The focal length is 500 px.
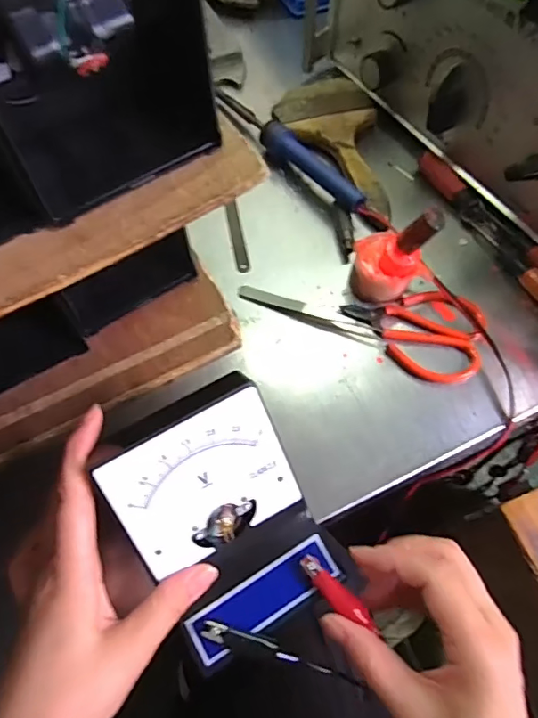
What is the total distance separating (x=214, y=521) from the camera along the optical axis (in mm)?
277

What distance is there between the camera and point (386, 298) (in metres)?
0.394

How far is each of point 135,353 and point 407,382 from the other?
0.203 metres

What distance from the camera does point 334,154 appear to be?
47.0cm

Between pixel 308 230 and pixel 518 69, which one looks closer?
pixel 518 69

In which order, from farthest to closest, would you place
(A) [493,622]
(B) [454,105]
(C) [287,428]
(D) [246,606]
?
1. (B) [454,105]
2. (C) [287,428]
3. (D) [246,606]
4. (A) [493,622]

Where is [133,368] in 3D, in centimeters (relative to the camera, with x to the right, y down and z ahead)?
(-9.9, 0.7, 36.5)

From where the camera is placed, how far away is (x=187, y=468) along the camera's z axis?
10.37 inches

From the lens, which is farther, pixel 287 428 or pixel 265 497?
pixel 287 428

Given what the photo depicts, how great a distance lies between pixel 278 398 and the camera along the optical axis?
1.177 feet

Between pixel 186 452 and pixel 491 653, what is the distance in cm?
17.9

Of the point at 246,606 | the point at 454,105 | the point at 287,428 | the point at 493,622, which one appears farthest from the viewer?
the point at 454,105

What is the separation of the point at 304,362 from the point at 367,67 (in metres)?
0.297

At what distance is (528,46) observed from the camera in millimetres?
353

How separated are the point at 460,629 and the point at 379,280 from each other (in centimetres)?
23.4

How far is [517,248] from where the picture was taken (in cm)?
42.3

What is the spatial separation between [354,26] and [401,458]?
0.424 m

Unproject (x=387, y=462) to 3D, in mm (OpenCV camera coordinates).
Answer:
(80, 71, 340)

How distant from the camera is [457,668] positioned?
0.244 metres

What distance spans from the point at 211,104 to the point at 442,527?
19.08 inches

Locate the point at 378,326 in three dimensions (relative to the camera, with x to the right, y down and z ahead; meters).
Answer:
(0.084, -0.025, 0.387)

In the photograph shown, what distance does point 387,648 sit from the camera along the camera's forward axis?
26.8cm
